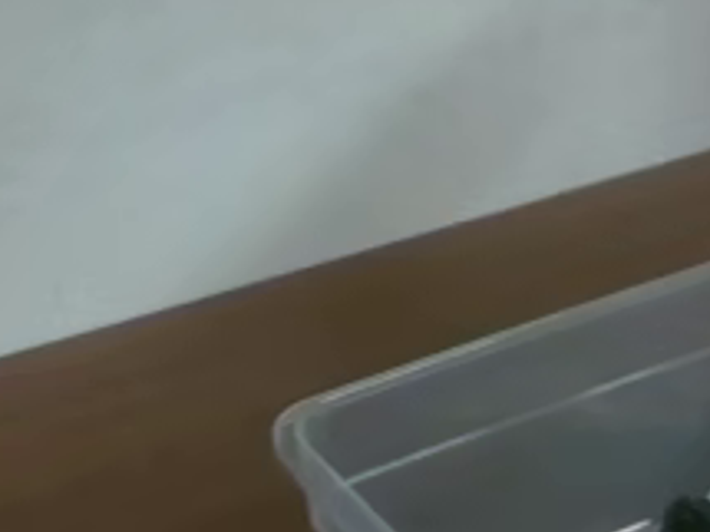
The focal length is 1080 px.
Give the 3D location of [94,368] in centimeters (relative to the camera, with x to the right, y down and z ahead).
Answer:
(-15.2, 6.0, 61.6)

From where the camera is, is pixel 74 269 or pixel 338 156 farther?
pixel 338 156

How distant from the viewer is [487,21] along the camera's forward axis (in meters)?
0.735

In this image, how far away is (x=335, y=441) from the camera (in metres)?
0.369

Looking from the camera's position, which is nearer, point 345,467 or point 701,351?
point 345,467

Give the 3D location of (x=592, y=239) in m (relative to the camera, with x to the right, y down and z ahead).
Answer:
(0.146, -0.019, 0.729)

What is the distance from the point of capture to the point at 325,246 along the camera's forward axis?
726mm

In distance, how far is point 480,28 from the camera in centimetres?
73.4

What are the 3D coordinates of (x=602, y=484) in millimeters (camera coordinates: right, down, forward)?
(90, 82, 441)

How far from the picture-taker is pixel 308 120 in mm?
692

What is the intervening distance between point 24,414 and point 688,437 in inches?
12.93

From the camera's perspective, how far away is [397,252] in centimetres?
73.7

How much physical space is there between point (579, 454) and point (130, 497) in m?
0.203

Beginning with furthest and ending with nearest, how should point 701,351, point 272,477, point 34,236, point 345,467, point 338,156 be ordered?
point 338,156, point 34,236, point 272,477, point 701,351, point 345,467

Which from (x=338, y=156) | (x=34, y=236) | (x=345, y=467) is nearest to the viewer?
(x=345, y=467)

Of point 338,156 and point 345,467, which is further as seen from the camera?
point 338,156

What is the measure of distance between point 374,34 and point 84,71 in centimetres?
19.4

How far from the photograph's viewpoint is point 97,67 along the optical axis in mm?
614

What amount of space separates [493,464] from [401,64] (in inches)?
14.37

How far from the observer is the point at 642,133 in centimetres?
82.5

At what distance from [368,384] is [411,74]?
1.257 feet

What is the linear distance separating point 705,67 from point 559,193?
14.6 centimetres

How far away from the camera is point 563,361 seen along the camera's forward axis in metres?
0.415
